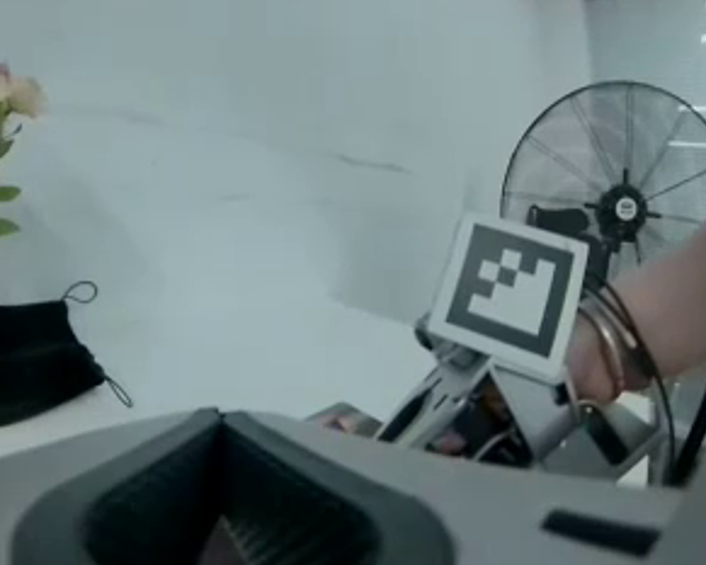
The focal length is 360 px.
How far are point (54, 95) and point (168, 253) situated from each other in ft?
0.924

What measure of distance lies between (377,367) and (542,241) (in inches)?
13.70

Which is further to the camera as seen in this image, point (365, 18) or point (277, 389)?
point (365, 18)

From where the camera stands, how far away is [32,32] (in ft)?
0.876

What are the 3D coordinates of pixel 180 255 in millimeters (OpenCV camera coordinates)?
(-260, -37, 517)

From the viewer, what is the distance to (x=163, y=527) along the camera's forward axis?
0.073 meters

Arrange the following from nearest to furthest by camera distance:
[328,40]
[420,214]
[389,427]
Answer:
1. [389,427]
2. [328,40]
3. [420,214]

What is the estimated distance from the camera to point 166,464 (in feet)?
0.245

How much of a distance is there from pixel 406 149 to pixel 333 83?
304 millimetres

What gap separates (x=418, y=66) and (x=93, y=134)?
0.859 m

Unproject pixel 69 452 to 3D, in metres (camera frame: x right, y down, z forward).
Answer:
(-0.062, 0.043, 0.065)

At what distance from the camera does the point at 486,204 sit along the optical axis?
1433mm

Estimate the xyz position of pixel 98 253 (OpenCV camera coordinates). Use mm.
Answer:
(-342, -33, 415)

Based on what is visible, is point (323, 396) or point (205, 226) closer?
point (323, 396)

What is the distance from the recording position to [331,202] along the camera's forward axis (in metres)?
0.754

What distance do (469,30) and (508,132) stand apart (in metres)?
0.506

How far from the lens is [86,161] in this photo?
371mm

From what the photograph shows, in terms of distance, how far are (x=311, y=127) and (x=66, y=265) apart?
1.653 ft

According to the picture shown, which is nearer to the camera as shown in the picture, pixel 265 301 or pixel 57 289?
pixel 57 289

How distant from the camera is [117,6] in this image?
1.116ft

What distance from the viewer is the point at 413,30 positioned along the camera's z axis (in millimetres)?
882

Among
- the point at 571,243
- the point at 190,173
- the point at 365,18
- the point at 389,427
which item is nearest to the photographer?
the point at 571,243

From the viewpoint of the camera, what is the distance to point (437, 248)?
1173 millimetres
